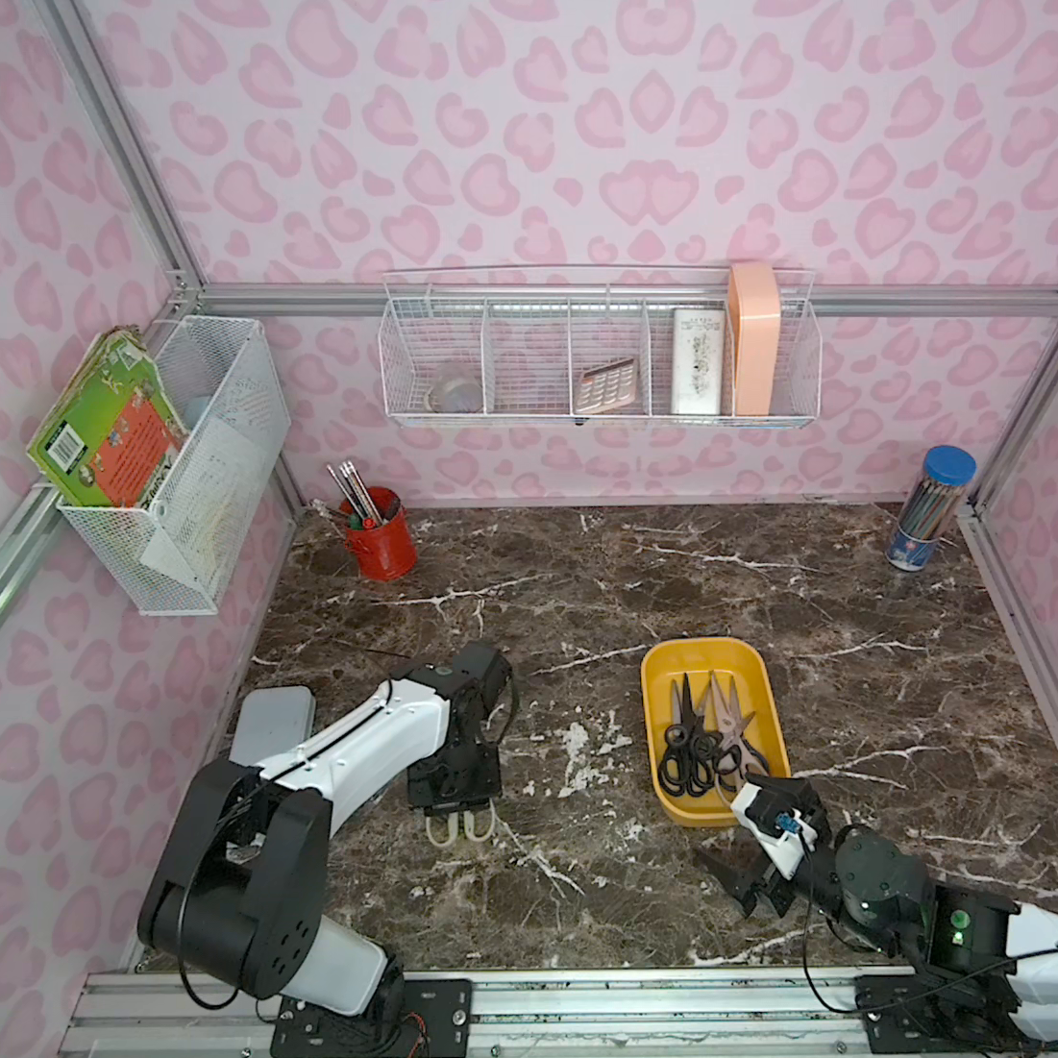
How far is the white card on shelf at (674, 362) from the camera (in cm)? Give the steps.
Actual size ~ 13.6 cm
Edge pixels: (673, 415), (675, 308)
Size in the image = sqrt((675 - 673)**2 + (415 - 308)**2) = 107 px
Focal length ~ 720 px
Distance from the camera = focal length * actual size / size in the image = 720 * 13.6 / 107 = 91.5 cm
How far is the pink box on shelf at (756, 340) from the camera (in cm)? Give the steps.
Actual size ~ 18.3 cm
Edge pixels: (756, 264), (756, 416)
Size in the image = 416 - 264 = 152 px
Distance from the camera = focal length * actual size / size in the image = 720 * 18.3 / 152 = 86.7 cm
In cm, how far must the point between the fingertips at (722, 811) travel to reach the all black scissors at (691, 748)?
14.4
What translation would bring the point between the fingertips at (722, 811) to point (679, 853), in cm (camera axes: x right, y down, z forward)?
-3.6, 8.0, 8.6
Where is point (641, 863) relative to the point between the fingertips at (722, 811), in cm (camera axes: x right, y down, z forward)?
-8.3, 8.8, 7.7
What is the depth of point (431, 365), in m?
1.020
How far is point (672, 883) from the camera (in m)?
0.841
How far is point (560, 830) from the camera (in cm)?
88.0
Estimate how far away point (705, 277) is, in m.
0.960
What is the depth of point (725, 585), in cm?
112.2
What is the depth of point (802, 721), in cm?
97.4
